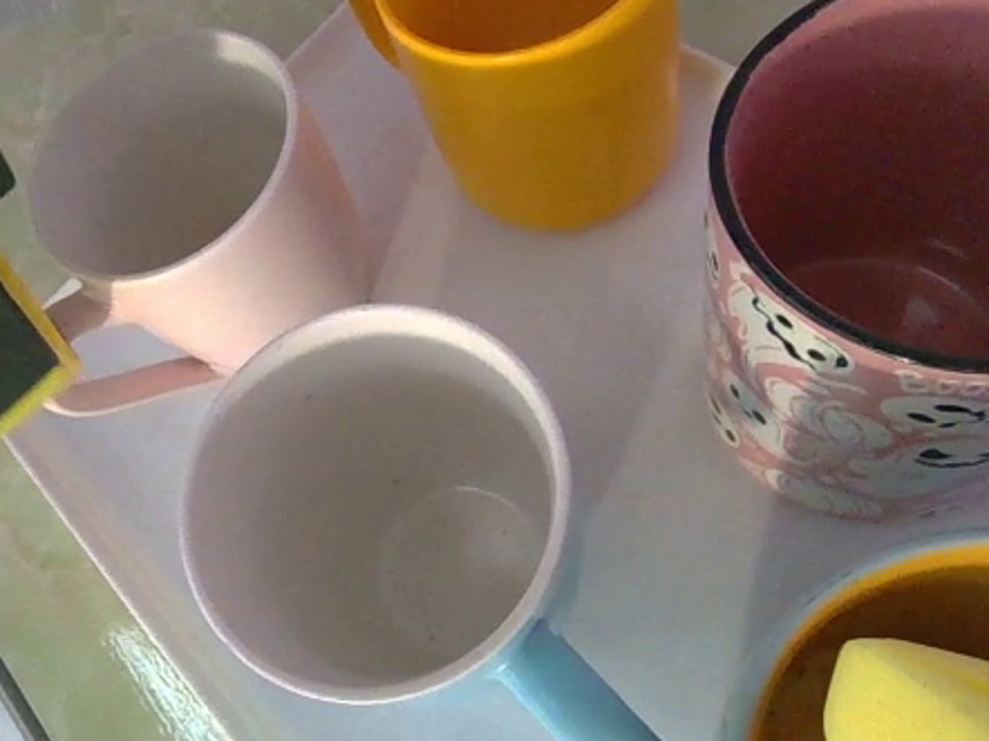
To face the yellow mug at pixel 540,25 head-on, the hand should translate 55 mm right and 48 mm up.
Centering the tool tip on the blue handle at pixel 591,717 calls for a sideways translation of 37 mm right.
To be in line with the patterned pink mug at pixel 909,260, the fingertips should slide 152 mm right.
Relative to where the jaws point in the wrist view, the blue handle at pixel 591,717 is 54 mm down.
